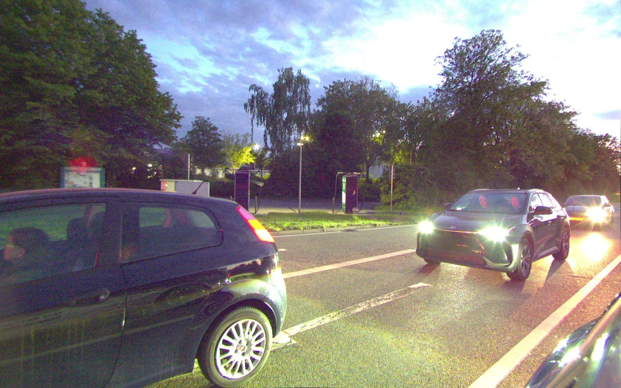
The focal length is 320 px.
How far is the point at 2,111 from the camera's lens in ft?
54.1

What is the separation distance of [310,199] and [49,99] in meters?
23.6

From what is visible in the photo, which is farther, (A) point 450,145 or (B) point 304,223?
(A) point 450,145

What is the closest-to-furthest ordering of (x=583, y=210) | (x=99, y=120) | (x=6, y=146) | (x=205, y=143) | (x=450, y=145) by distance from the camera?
(x=583, y=210)
(x=6, y=146)
(x=99, y=120)
(x=450, y=145)
(x=205, y=143)

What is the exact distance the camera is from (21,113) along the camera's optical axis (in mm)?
16125

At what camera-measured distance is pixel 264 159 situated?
5621 cm

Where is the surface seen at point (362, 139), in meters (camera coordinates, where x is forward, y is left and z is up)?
(42.48, -7.43, 6.44)

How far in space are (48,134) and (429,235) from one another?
2028cm

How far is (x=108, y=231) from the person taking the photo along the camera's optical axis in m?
3.03

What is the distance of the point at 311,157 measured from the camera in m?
36.7

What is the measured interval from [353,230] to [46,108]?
19487 mm

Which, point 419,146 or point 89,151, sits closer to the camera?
point 89,151

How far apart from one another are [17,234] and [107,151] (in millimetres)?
19787

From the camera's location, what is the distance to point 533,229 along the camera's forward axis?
18.9ft

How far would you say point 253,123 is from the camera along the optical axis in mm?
35061

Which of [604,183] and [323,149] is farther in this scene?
[604,183]

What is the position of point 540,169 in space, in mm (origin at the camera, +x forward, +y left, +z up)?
(34668, -25332, 2147)

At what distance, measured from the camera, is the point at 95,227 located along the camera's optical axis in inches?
79.0

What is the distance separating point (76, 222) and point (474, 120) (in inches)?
1462

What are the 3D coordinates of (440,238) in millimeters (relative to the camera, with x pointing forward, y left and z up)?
(5868, -2455, -853)

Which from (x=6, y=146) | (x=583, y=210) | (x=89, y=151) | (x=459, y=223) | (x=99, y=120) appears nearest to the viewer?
(x=459, y=223)

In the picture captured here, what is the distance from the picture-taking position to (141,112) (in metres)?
20.5

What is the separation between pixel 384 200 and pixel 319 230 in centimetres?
1301
